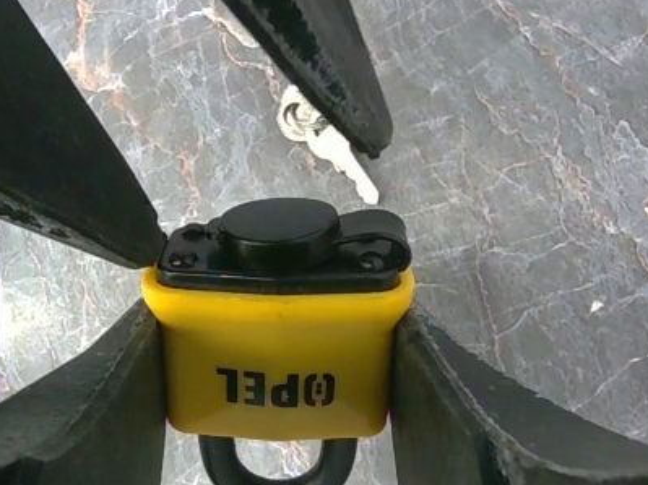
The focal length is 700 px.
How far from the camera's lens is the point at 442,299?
0.233 metres

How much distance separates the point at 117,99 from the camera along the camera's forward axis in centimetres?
29.1

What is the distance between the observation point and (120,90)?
0.957 ft

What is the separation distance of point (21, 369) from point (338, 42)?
0.224 metres

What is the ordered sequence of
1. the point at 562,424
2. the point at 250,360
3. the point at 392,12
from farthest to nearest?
1. the point at 392,12
2. the point at 250,360
3. the point at 562,424

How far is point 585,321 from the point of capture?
0.220 meters

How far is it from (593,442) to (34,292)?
0.249 m

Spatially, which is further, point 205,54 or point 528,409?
point 205,54

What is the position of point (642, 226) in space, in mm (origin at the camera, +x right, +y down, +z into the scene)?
(98, -5, 222)

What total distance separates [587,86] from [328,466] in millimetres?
159

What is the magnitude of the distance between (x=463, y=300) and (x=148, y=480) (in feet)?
0.461

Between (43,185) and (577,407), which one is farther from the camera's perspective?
(577,407)

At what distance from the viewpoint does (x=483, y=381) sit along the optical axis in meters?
0.098

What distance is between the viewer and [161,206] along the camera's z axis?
0.272 metres

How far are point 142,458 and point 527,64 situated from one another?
0.194 metres

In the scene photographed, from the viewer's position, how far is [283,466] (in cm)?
23.4

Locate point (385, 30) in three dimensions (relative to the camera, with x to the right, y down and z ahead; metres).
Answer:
(0.023, -0.080, 0.264)

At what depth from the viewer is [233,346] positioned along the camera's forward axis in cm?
12.6

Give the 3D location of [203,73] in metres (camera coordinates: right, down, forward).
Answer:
(-0.049, -0.069, 0.282)

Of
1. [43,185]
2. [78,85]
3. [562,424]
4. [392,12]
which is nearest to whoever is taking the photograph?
[562,424]

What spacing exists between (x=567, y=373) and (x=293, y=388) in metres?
0.119

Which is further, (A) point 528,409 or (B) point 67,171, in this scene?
(B) point 67,171

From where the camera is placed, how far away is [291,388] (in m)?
0.130
